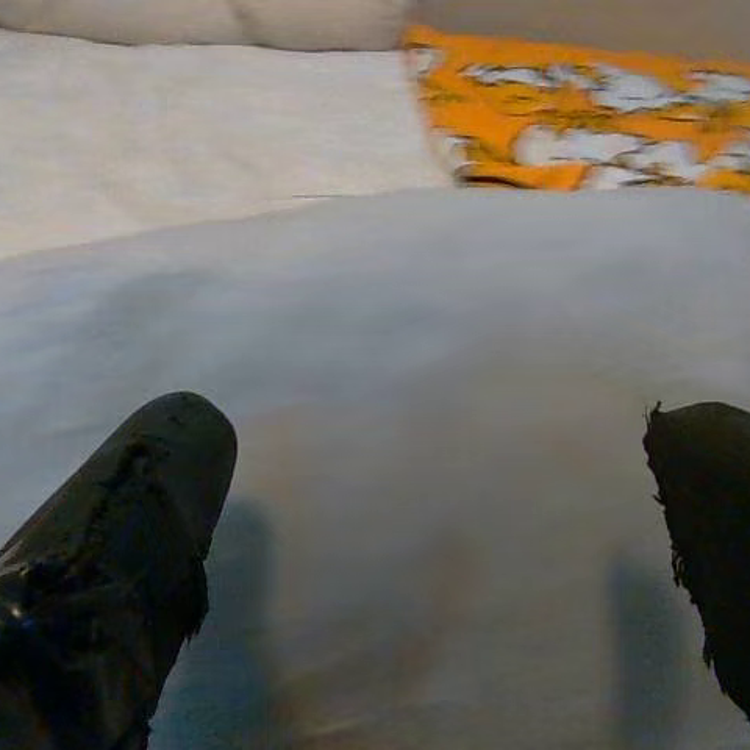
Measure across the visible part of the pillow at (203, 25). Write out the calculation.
Actual size ≈ 57.9 cm
Edge pixels: (2, 25), (402, 25)
Size in the image = 402 - 2 = 400 px
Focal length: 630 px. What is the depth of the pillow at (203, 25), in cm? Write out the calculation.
Depth = focal length * actual size / size in the image = 630 * 57.9 / 400 = 91.2 cm
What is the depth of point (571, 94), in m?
0.80
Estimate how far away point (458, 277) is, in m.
0.16
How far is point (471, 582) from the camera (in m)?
0.12
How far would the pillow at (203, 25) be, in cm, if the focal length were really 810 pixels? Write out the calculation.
Depth = focal length * actual size / size in the image = 810 * 57.9 / 400 = 117.2 cm
